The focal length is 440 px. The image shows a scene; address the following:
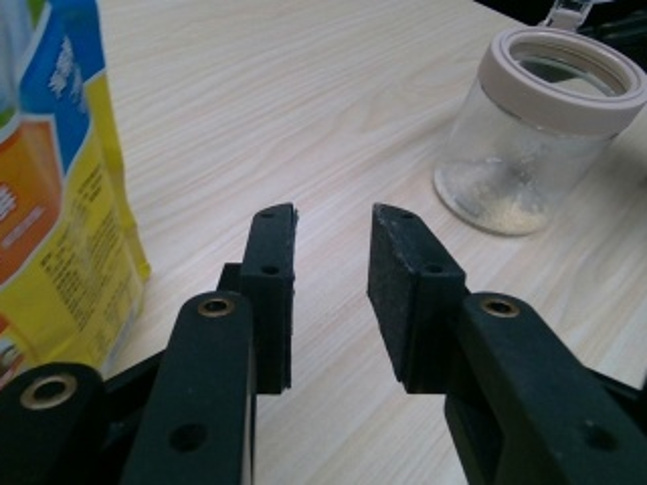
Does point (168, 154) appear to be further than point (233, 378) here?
Yes

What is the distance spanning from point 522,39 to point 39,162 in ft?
0.806

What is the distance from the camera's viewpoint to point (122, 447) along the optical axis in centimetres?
6.2

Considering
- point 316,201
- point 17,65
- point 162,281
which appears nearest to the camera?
point 17,65

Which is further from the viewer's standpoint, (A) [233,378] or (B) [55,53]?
(B) [55,53]

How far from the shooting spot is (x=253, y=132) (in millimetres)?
304

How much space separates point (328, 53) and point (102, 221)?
1.012 feet

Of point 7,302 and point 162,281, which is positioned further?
point 162,281

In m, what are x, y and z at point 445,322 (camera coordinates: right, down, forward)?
(0.022, 0.015, 0.082)

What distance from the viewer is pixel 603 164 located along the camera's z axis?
1.117 feet

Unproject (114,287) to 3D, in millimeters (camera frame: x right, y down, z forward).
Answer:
(-76, 16, 155)

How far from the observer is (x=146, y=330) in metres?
0.201

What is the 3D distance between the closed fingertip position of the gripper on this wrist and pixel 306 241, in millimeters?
137

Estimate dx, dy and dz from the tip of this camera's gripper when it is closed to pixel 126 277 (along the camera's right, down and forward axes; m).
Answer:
(-0.081, 0.012, 0.053)

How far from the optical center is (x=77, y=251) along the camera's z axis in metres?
0.125

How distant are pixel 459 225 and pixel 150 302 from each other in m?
0.185

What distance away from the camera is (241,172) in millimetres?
277

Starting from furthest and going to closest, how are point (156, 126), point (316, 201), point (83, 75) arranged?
point (156, 126) → point (316, 201) → point (83, 75)

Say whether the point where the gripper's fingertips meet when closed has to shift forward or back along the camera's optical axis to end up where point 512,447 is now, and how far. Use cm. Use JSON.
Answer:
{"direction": "back", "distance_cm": 5.5}

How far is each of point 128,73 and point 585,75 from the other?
307mm

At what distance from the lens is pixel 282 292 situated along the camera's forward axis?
0.260 ft

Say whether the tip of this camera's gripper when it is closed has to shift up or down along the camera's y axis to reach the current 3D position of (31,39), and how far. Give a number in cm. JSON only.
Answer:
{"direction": "up", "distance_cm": 4.9}

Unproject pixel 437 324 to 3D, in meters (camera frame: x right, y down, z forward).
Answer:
(0.021, 0.015, 0.082)

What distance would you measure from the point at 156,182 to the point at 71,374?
8.59 inches

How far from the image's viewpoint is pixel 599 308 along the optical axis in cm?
25.0

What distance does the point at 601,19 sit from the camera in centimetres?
30.0

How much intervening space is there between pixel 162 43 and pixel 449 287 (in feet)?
1.213
